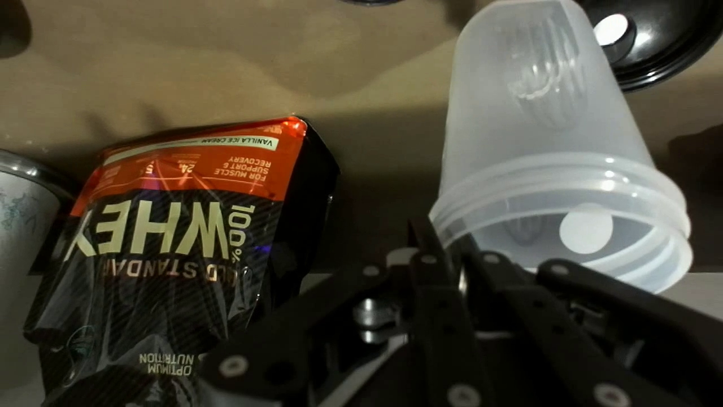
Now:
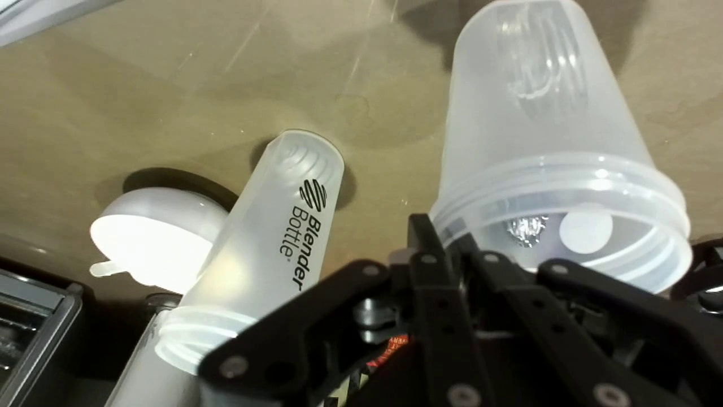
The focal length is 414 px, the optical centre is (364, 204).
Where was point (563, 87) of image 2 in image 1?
moved
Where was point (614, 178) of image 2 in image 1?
moved
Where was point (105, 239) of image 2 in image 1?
out of view
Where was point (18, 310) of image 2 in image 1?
out of view
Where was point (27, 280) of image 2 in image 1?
out of view
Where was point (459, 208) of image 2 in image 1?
moved
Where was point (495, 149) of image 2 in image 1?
moved
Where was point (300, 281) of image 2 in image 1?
out of view
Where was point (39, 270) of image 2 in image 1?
out of view
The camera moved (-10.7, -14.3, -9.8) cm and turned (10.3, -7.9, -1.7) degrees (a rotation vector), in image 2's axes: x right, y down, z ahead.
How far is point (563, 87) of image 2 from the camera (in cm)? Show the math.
Match in image 1: it moved, so can't triangulate
Depth by eye ≈ 16.9 cm
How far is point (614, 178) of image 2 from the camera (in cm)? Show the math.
Match in image 1: it moved, so can't triangulate
Depth by eye ≈ 13.3 cm
